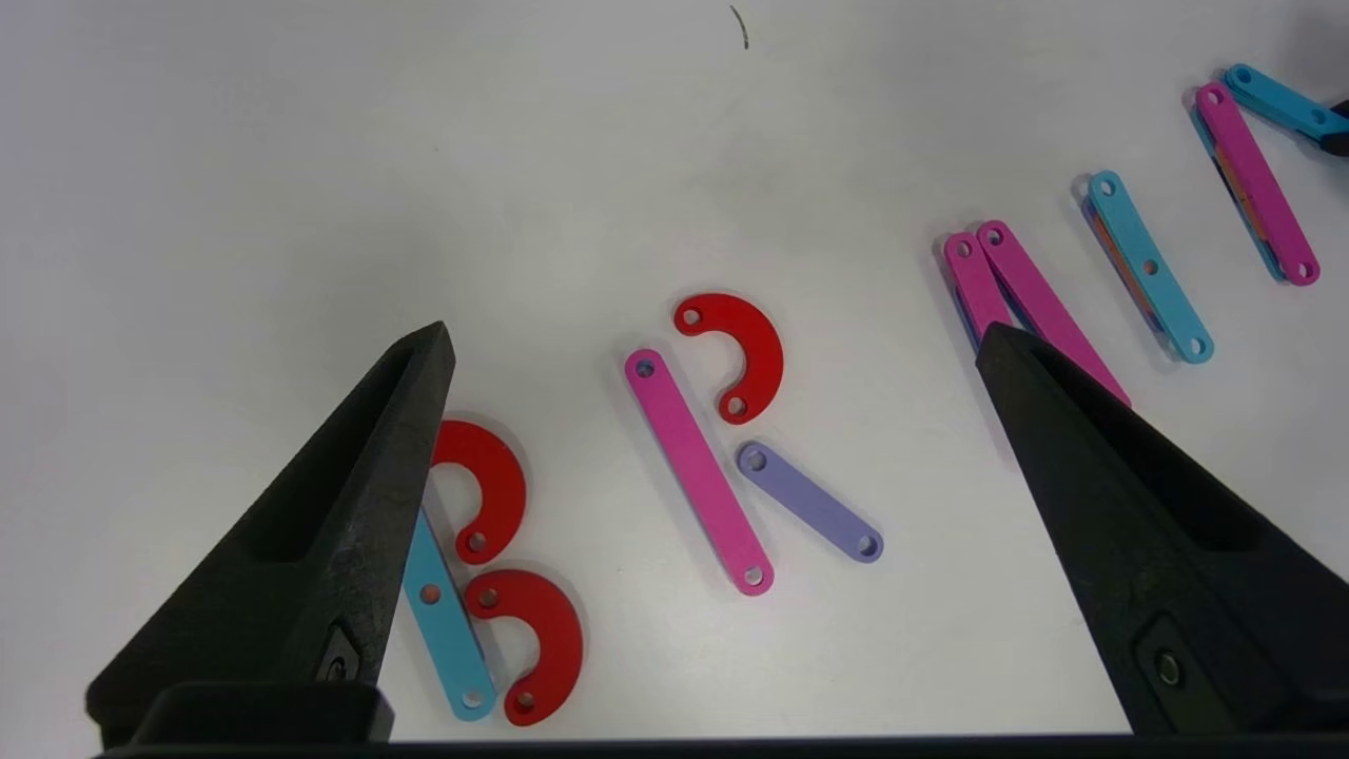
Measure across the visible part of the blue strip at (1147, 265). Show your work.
True span ≈ 11.9 cm
Edge pixels: (1096, 175), (1202, 362)
Span in the image = √((1202 − 1096)² + (362 − 175)²) = 215 px
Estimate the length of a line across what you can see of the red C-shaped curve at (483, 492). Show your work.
True span ≈ 6.4 cm
Edge pixels: (464, 422), (500, 550)
Span in the image = √((500 − 464)² + (550 − 422)²) = 133 px
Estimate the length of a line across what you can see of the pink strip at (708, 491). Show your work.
True span ≈ 13.1 cm
Edge pixels: (635, 352), (761, 592)
Span in the image = √((761 − 635)² + (592 − 352)²) = 271 px
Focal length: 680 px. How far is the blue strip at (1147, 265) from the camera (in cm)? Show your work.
Depth = focal length × true span ÷ span in the image = 680 × 11.9 ÷ 215 = 37.6 cm
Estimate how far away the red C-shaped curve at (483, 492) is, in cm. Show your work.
Depth = focal length × true span ÷ span in the image = 680 × 6.4 ÷ 133 = 32.7 cm
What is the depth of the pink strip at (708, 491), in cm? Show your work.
Depth = focal length × true span ÷ span in the image = 680 × 13.1 ÷ 271 = 32.9 cm
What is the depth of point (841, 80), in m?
0.380
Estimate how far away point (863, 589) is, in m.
0.345
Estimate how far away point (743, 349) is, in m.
0.353
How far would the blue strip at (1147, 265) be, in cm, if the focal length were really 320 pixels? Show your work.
Depth = focal length × true span ÷ span in the image = 320 × 11.9 ÷ 215 = 17.7 cm
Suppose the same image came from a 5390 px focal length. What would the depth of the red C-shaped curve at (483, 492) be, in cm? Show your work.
Depth = focal length × true span ÷ span in the image = 5390 × 6.4 ÷ 133 = 259.4 cm
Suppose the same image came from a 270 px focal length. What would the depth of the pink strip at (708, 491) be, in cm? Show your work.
Depth = focal length × true span ÷ span in the image = 270 × 13.1 ÷ 271 = 13.1 cm
